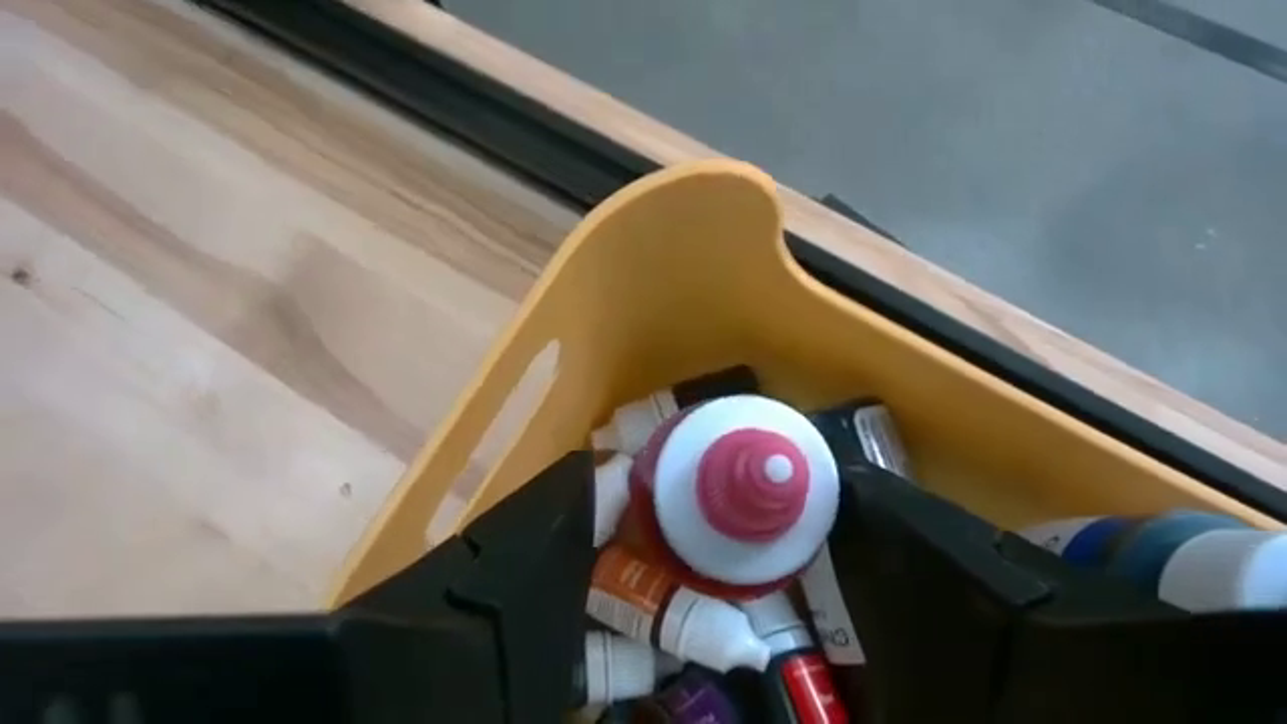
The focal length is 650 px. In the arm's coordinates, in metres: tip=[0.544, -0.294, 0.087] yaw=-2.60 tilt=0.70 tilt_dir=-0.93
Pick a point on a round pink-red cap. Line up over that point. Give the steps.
Round pink-red cap: pixel (743, 483)
Going straight down, the gripper lands at: (717, 475)
Offset right in the image ~ 0.003 m
Offset up in the image ~ -0.004 m
Image right, in the arm's axes = (cos(yaw), sin(yaw)) = (cos(-2.60), sin(-2.60)) = (-0.857, -0.516)
Image up, in the arm's axes = (-sin(yaw), cos(yaw)) = (0.516, -0.857)
Move = offset right * image right + offset up * image up = 0.003 * (-0.857, -0.516) + (-0.004) * (0.516, -0.857) = (-0.005, 0.002) m
Goal = tip + move = (0.544, -0.294) + (-0.005, 0.002) = (0.539, -0.292) m
Distance to move = sqrt((-0.005)**2 + 0.002**2) = 0.005 m
Lined up already (within 0.02 m)? 0.005 < 0.02, so yes
